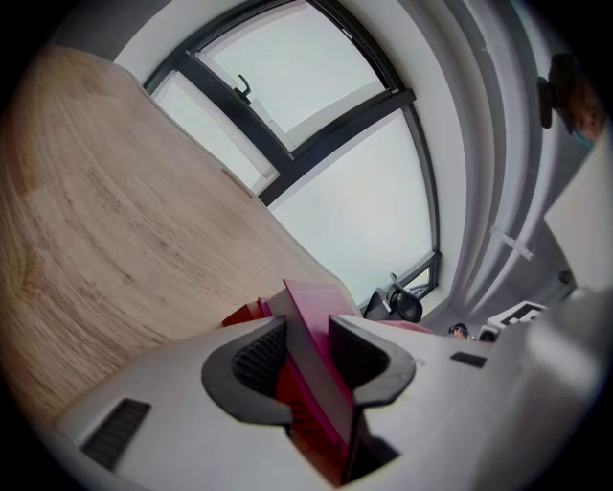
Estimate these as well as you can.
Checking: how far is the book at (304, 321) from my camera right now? 10.7cm
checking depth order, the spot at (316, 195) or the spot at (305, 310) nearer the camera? the spot at (305, 310)
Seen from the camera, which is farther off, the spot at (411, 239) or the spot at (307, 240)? the spot at (411, 239)
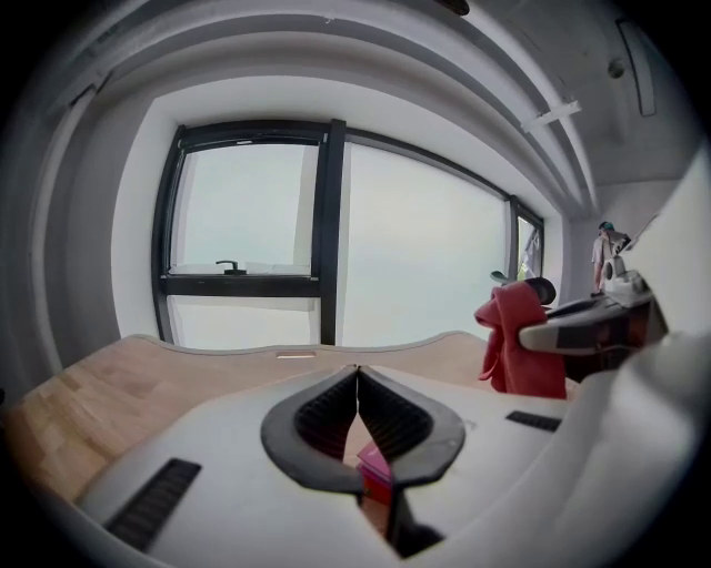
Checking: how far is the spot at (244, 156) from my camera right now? 65.1cm
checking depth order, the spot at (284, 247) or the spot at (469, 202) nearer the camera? the spot at (284, 247)
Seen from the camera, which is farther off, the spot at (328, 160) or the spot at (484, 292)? the spot at (484, 292)
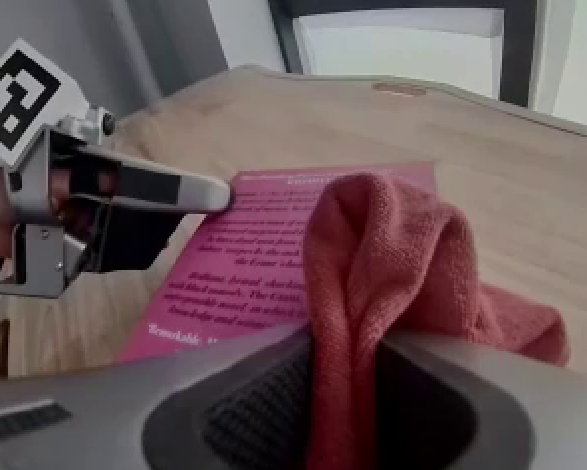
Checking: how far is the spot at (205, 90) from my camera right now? 78.6cm
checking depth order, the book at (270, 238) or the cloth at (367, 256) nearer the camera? the cloth
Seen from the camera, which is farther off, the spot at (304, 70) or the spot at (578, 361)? the spot at (304, 70)
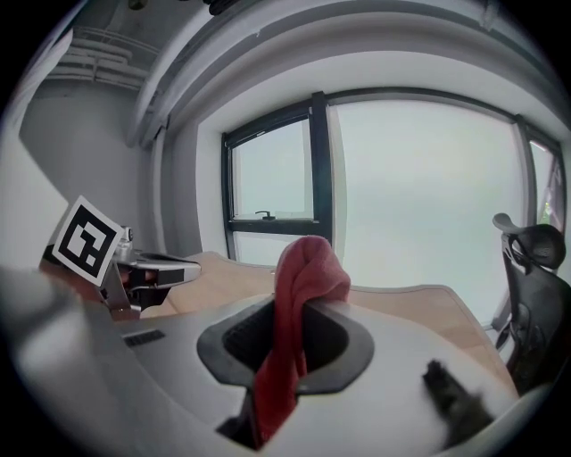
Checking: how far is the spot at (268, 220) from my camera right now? 102.4cm
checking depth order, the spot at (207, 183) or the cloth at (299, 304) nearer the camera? the cloth at (299, 304)
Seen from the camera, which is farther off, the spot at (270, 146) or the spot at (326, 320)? the spot at (270, 146)
